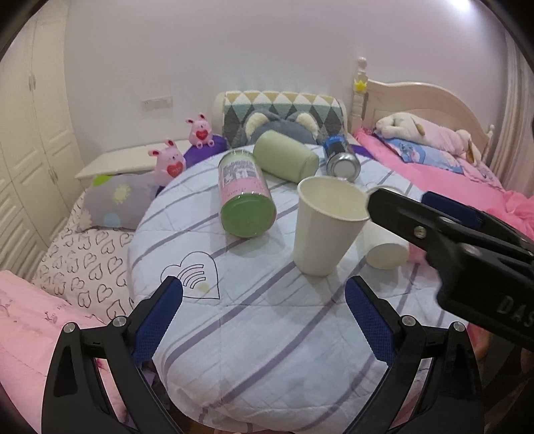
If the blue metal can at (342, 159) is ranked as less distant from the camera than the white paper cup, is that ranking correct or wrong? -> Wrong
In a depth map coloured red for near and blue for far, would the blue metal can at (342, 159) be bluer than the white paper cup? -> Yes
If the pink-and-green can at (245, 197) started tipping sideways toward the blue metal can at (342, 159), which side of the pink-and-green can at (245, 197), right or left as the camera sees it, would need a brace? -> Right
Taking horizontal pixel position as a number rising toward the right, does the blue metal can at (342, 159) score higher than the pink-and-green can at (245, 197)? -> Yes
If pixel rows were numbered from the bottom of the photo upward, which of the pale green cylinder at (284, 160) or the white paper cup would sit on a lower-numbered row? -> The white paper cup
By the rule that equal-sized things look smaller with distance, which of two equal-sized objects at these positions would seem largest, the pink-and-green can at (245, 197) or the pale green cylinder at (284, 160)? -> The pink-and-green can
